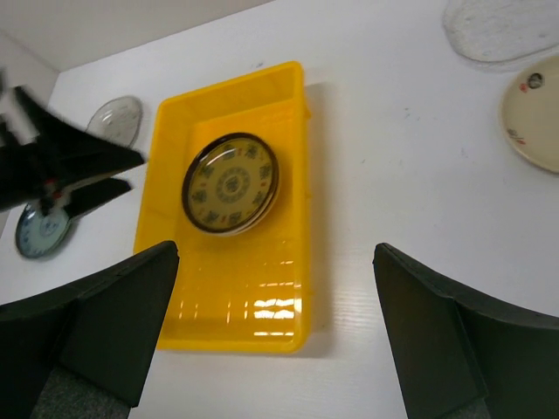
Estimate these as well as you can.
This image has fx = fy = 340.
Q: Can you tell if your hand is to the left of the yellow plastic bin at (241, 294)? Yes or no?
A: no
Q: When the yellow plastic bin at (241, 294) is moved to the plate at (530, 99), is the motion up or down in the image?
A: up
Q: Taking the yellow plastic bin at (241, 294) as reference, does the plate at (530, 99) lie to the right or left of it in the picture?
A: right
